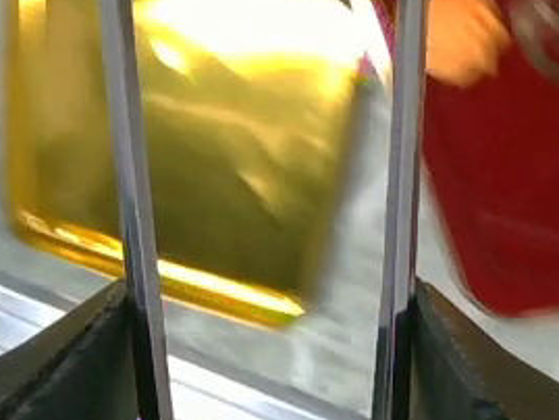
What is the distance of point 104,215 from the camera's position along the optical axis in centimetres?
44.1

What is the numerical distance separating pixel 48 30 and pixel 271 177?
0.433ft

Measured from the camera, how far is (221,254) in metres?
0.426

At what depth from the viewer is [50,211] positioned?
1.479 ft

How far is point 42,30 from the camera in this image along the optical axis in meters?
0.405

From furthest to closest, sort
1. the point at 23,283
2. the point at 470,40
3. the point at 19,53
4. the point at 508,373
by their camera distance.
the point at 23,283 > the point at 19,53 > the point at 470,40 > the point at 508,373

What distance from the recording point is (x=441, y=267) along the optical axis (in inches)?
15.29

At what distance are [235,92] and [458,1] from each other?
114 millimetres

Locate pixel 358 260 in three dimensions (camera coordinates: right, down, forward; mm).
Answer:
(39, 25, 402)

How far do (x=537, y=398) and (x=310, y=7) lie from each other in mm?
288

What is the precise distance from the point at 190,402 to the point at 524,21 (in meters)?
0.284

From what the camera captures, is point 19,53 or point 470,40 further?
point 19,53

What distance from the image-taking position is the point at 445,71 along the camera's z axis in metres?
0.339

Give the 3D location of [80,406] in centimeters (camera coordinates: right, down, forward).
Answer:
(-2.6, 2.5, 10.7)

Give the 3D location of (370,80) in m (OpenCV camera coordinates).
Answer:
(0.041, -0.058, 0.361)

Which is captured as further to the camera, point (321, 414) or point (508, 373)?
point (321, 414)

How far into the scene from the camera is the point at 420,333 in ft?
0.403

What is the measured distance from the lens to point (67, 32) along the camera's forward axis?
0.401 metres

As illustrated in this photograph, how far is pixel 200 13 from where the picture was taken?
14.74 inches

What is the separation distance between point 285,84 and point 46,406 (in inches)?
11.56

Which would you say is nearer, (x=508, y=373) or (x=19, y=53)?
(x=508, y=373)

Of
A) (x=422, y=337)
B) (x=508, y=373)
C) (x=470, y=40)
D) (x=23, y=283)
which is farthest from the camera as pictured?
(x=23, y=283)

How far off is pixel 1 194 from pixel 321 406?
0.213 meters
